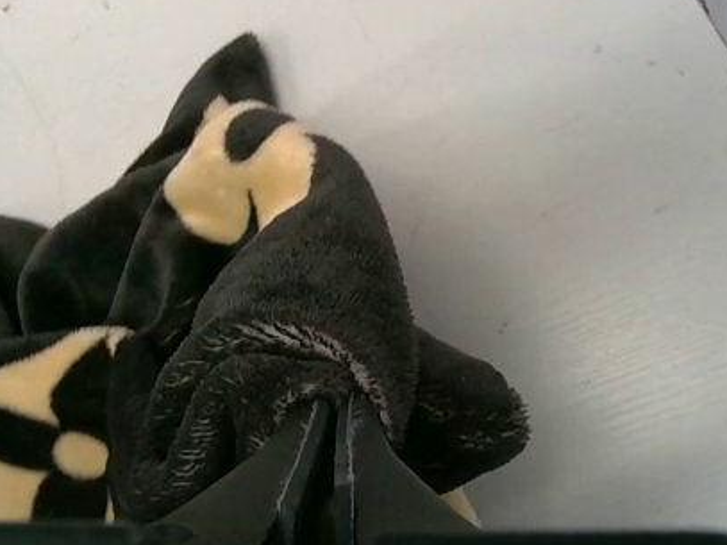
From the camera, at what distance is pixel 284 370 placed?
0.144 m

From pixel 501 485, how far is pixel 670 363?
80 millimetres

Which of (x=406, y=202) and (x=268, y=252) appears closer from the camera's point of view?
(x=268, y=252)

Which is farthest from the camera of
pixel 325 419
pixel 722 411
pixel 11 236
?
pixel 11 236

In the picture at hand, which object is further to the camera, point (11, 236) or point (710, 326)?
point (11, 236)

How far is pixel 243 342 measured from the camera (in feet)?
0.499

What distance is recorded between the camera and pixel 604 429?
0.264 m

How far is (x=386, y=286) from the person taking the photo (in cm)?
16.6

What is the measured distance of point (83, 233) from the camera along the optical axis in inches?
12.55

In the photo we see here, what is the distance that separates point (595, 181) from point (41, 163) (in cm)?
30.5

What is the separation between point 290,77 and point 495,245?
0.451 ft

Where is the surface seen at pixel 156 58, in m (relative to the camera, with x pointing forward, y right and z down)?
(0.390, -0.113, -0.116)

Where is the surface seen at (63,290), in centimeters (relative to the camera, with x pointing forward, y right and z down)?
(31.9, -13.7, 0.8)

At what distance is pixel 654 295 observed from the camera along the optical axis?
26.9 centimetres

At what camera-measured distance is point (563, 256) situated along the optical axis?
0.284 m

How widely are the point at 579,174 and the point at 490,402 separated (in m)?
0.144

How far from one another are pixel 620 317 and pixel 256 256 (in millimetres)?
161

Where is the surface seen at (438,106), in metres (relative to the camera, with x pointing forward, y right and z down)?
(0.320, 0.034, -0.074)

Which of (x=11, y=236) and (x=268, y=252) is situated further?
(x=11, y=236)

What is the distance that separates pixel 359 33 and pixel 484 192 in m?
0.105

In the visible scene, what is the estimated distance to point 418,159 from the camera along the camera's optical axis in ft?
1.042

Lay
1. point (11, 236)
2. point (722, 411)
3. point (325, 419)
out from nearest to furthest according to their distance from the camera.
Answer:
point (325, 419), point (722, 411), point (11, 236)

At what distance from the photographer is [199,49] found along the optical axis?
37.9cm
